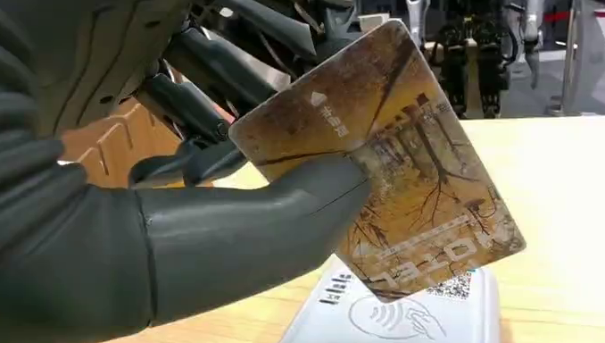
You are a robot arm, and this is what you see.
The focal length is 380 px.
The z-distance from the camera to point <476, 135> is 47.0 cm.
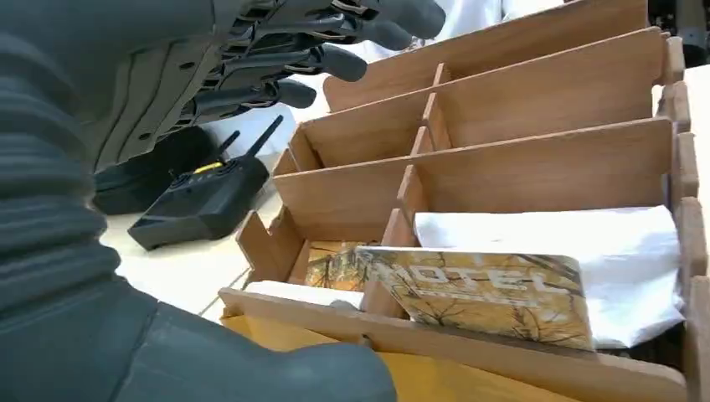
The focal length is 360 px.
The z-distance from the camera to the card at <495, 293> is 8.8 cm.
